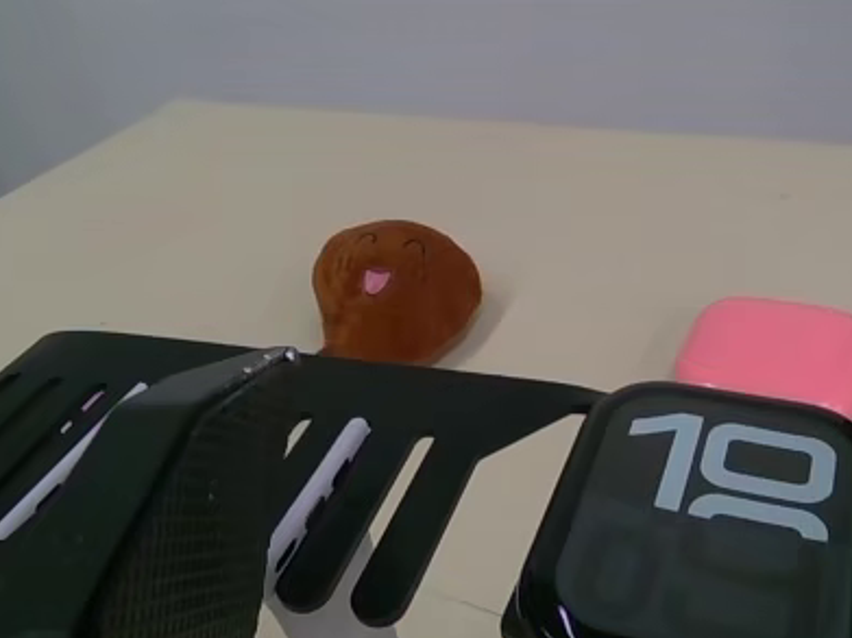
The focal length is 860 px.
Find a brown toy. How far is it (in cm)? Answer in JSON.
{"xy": [397, 288], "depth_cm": 41.0}
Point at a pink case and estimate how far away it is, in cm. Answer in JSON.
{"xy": [765, 347], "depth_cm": 36.8}
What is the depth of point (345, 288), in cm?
41.3
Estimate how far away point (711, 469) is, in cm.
9.5
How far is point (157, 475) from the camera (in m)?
0.067
